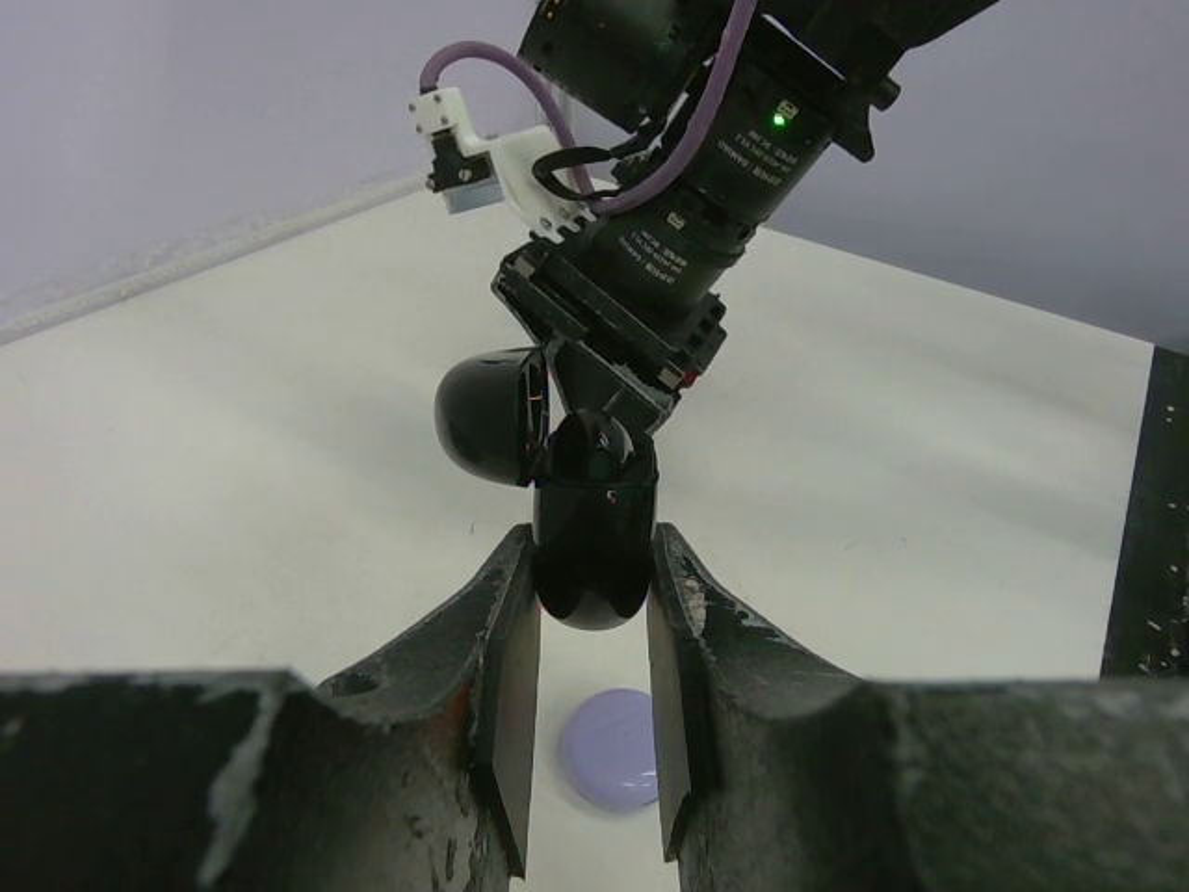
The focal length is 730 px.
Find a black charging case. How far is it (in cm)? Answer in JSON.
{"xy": [595, 539], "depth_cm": 11.9}
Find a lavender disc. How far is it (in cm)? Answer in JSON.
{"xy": [614, 749], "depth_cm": 28.8}
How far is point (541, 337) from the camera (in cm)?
33.3
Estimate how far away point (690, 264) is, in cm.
30.0
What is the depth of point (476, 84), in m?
0.80
